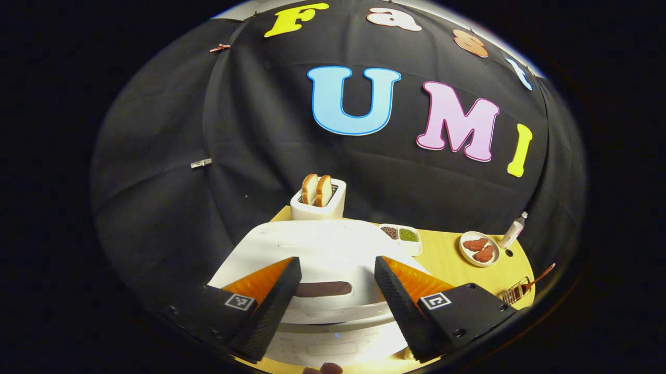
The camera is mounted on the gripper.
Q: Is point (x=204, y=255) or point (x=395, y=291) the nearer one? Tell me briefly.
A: point (x=395, y=291)
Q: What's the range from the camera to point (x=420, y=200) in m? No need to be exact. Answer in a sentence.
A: That's 0.62 m.
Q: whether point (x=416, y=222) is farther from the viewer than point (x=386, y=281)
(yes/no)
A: Yes.
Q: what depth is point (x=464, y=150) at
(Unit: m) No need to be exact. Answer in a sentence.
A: Point (x=464, y=150) sits about 0.48 m away.
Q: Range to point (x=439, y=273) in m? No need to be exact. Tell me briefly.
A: About 0.36 m from the camera.
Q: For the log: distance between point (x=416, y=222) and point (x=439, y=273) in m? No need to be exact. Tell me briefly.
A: 0.34 m
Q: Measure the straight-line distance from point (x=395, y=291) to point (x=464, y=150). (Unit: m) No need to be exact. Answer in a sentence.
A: It's about 0.66 m.
